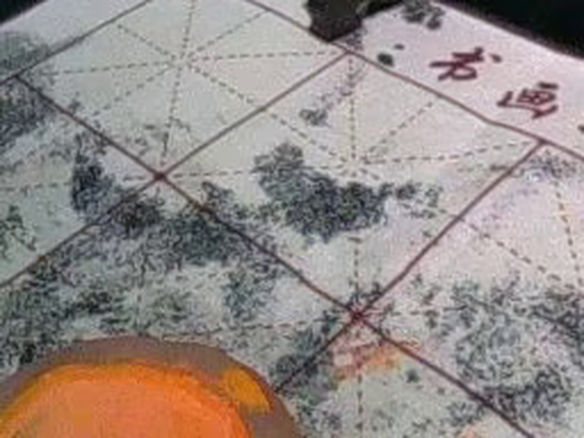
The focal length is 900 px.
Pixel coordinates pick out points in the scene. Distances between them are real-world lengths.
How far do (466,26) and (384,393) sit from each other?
0.182 metres

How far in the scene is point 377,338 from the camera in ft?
0.890

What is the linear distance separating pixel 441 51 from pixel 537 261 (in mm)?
119

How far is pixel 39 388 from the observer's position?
255mm

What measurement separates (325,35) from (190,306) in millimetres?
144

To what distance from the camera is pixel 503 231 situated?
0.289 meters

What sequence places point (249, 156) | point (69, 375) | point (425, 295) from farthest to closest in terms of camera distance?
1. point (249, 156)
2. point (425, 295)
3. point (69, 375)

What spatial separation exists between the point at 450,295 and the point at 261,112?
116mm

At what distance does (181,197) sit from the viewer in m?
0.326

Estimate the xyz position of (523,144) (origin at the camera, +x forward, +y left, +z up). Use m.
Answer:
(0.316, -0.084, 0.027)

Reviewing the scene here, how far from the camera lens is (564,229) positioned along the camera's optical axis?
11.24 inches

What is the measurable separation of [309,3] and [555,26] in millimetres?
104

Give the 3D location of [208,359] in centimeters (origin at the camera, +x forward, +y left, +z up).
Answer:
(25.6, 2.2, -3.8)

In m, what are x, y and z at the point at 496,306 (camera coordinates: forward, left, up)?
(0.270, -0.063, -0.027)

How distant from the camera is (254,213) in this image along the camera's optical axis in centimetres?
31.5

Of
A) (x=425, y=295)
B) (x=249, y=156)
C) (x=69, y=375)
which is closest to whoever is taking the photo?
(x=69, y=375)

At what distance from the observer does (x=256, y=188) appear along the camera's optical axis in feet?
1.064

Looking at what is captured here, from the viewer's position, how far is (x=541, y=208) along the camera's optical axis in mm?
293

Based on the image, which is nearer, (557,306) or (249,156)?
(557,306)

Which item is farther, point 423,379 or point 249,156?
point 249,156

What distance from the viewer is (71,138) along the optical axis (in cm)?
35.8

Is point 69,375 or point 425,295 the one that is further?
point 425,295

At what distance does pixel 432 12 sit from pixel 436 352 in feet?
0.582
